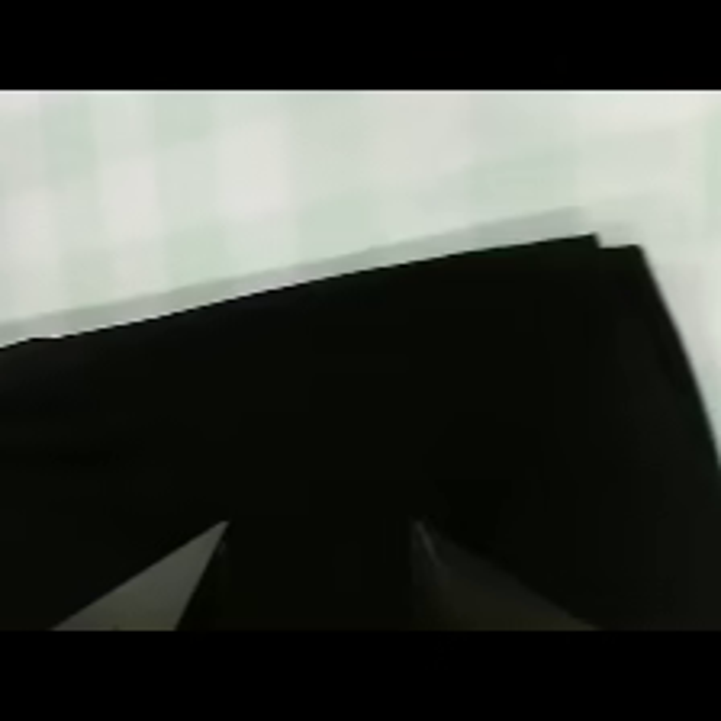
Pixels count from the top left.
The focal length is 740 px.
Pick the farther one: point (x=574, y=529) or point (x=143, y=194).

point (x=143, y=194)

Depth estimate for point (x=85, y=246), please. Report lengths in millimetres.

393

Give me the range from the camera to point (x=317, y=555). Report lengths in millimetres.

296

